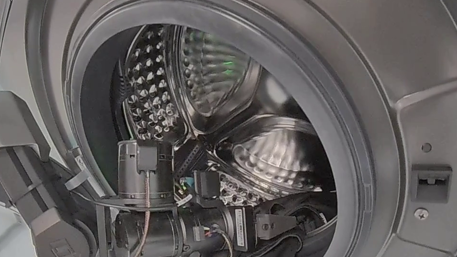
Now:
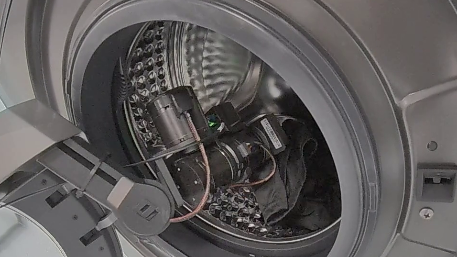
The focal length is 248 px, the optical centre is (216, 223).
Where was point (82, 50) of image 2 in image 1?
[82, 52]
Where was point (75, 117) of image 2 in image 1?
[74, 118]
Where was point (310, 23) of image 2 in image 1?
[305, 27]
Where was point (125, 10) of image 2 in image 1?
[124, 13]
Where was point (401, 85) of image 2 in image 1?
[395, 88]
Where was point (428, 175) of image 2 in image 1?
[423, 176]
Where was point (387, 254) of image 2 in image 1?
[383, 254]
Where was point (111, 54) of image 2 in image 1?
[110, 56]
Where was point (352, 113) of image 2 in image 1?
[347, 116]
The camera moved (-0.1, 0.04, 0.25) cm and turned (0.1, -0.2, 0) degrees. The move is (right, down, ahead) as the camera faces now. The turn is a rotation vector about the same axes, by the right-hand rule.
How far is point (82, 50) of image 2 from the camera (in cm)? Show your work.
Same point in image 1: (82, 52)
Lens distortion: too large to triangulate
Estimated depth ≈ 16.4 cm
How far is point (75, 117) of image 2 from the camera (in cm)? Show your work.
Same point in image 1: (74, 118)
Lens distortion: too large to triangulate
Estimated depth ≈ 24.4 cm
